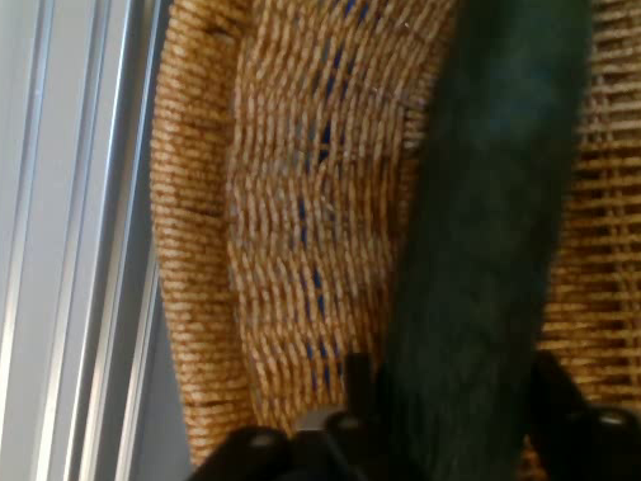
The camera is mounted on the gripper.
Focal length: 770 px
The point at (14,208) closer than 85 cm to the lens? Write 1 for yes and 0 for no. 1
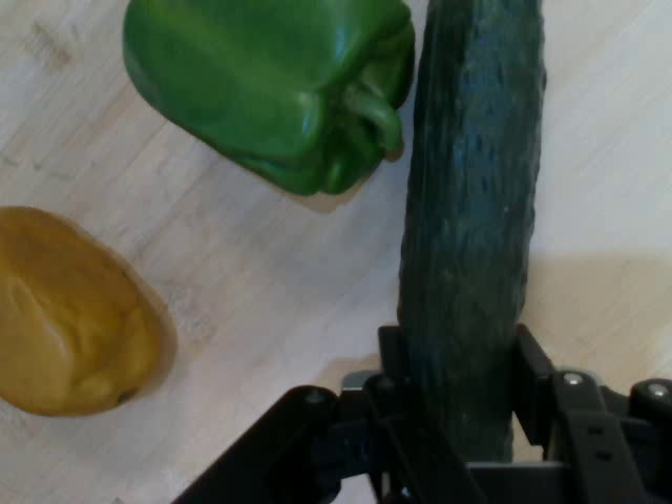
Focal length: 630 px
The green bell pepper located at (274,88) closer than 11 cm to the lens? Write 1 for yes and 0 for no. 0
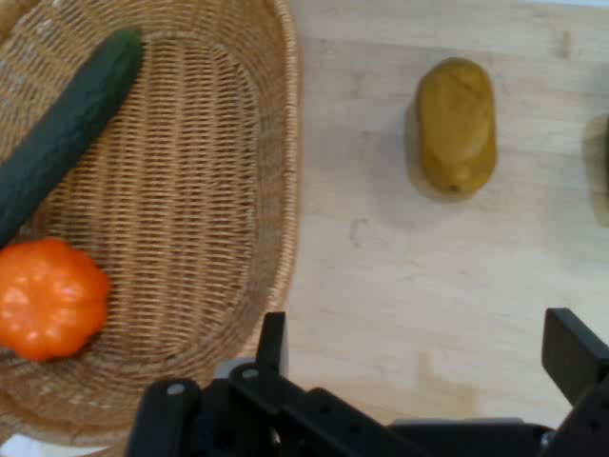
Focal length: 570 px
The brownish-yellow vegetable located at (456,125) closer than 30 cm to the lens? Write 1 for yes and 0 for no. 0
